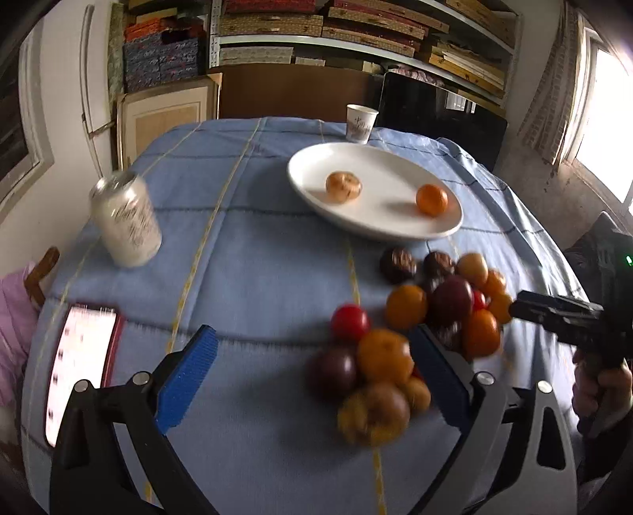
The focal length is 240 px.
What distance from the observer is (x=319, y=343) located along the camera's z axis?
187mm

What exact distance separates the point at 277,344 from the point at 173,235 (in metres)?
0.175

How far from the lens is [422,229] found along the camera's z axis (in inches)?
11.50

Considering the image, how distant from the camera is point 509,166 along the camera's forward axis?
119.2 centimetres

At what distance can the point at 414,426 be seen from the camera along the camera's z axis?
0.139 m

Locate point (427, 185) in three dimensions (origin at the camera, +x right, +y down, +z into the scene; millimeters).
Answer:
(161, -106, 303)

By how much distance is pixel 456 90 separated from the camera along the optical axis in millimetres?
1034

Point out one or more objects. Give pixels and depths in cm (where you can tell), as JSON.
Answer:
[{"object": "white oval plate", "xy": [396, 226]}, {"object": "blue checked tablecloth", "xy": [257, 246], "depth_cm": 25.0}, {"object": "tan speckled fruit", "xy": [343, 187], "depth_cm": 28.3}, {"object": "white can", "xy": [127, 222], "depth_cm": 17.1}, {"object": "paper cup", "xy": [361, 123], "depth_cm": 46.9}, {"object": "orange", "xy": [432, 199], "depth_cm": 29.5}]

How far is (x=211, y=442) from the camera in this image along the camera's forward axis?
0.120 meters

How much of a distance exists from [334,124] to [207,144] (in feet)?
1.126

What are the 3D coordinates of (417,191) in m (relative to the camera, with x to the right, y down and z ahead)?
(0.149, -0.098, 0.312)

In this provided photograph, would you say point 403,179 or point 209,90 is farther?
point 209,90

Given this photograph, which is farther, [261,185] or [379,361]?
[261,185]

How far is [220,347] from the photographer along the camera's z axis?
173 millimetres

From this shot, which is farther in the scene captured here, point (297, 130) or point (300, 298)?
point (297, 130)

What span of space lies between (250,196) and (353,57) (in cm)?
132.1

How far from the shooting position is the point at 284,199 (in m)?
0.314

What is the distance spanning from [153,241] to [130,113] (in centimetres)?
136.5
